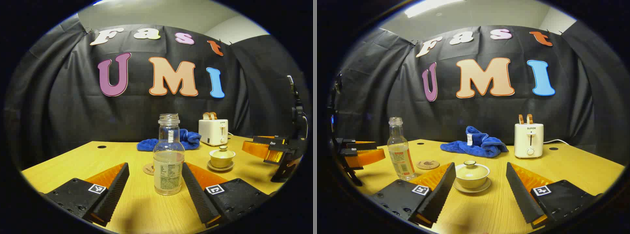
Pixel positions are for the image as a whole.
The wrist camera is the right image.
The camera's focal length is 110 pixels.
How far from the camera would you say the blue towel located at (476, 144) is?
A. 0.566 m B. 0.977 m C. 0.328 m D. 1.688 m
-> A
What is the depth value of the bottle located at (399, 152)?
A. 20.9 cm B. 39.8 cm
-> A
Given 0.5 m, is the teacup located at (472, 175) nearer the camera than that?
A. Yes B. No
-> A
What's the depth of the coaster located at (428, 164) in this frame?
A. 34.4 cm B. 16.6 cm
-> A
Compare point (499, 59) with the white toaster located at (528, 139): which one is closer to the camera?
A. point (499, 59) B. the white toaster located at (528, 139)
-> B
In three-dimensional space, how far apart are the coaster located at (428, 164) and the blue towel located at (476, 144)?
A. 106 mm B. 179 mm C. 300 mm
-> C
